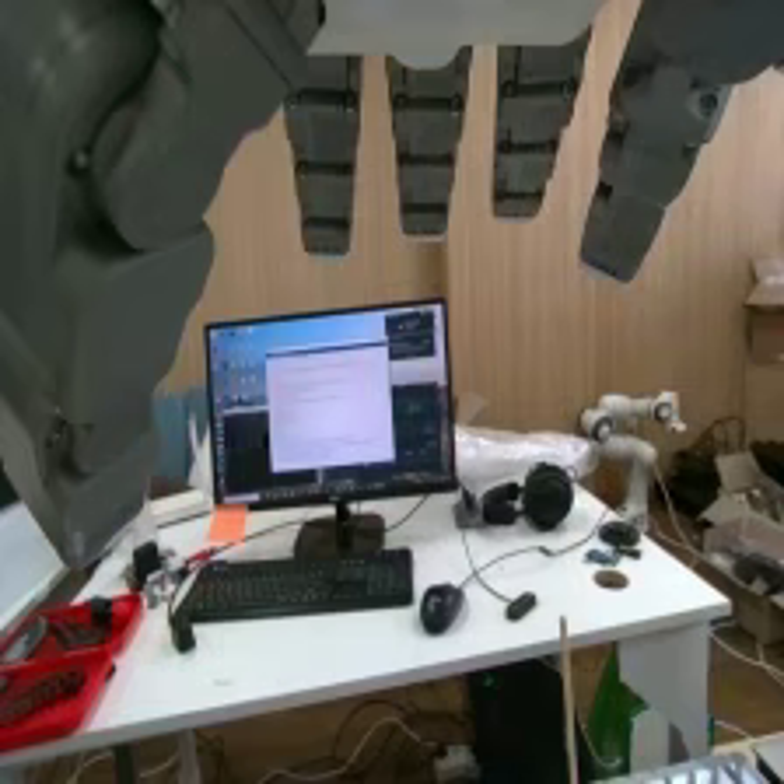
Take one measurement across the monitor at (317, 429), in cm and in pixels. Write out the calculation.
Actual size ≈ 53.4 cm
Opposite edges: (211, 436), (452, 421)
Apparent size = √((452 - 211)² + (436 - 421)²) = 241 px
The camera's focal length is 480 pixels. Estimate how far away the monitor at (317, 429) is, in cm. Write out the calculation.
Distance = focal length × actual size / apparent size = 480 × 53.4 / 241 = 106.4 cm
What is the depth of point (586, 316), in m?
2.687
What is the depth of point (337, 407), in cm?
105.7
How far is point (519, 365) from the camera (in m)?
2.660
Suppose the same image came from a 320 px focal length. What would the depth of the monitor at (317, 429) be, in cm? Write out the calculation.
Distance = focal length × actual size / apparent size = 320 × 53.4 / 241 = 70.9 cm
